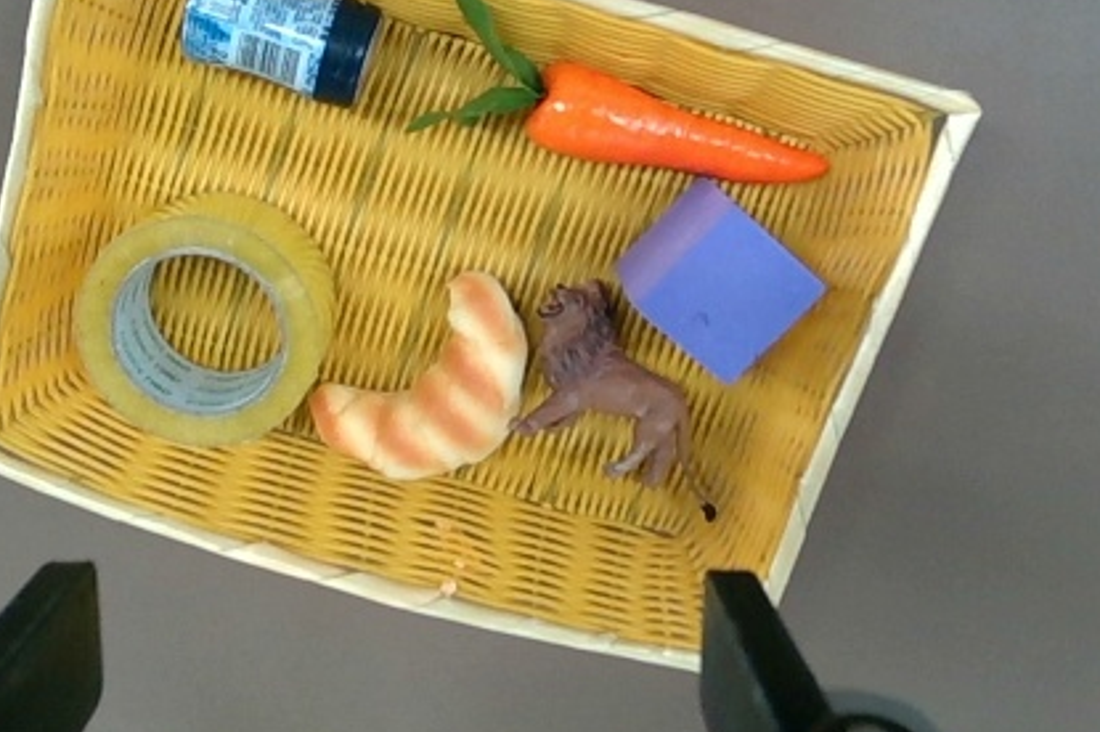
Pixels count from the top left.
Input: Identify which is larger in the physical world, the yellow basket located at (520, 545) or the tape.
Output: The yellow basket
Input: The tape is the destination. Which way should the yellow basket located at (520, 545) be pushed: left or right?
Output: Left
Input: In the picture, does the path from the tape to the yellow basket located at (520, 545) go down or up?
Output: Down
Input: In the image, to move the bread-like toy to the yellow basket located at (520, 545), is the direction down or up?
Output: Down
